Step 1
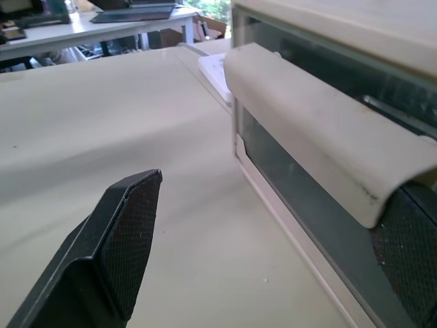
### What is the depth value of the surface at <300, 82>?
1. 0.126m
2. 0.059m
1.

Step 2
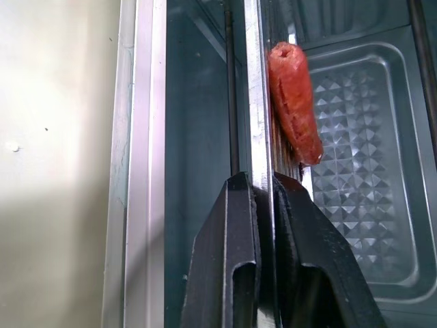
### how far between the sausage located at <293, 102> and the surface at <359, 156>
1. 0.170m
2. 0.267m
1.

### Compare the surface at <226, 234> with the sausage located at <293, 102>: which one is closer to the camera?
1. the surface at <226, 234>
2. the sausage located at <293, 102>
1.

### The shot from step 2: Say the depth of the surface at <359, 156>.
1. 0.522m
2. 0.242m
2.

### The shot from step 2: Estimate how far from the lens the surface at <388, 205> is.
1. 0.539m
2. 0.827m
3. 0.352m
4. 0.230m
4.

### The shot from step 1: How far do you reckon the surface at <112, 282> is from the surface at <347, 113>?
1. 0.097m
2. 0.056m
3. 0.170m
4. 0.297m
1.

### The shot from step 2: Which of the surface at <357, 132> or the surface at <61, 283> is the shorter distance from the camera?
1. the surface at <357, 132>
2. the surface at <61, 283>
2.

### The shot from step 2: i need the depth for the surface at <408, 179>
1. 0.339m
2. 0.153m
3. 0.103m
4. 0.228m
4.

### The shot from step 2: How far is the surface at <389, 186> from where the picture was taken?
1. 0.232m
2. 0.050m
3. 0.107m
1.

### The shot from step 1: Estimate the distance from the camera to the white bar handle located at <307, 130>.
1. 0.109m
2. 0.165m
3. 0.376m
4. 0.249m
1.

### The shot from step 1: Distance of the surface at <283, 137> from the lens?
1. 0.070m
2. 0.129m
2.

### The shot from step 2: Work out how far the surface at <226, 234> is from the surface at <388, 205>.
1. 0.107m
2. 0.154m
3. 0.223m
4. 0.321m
3.

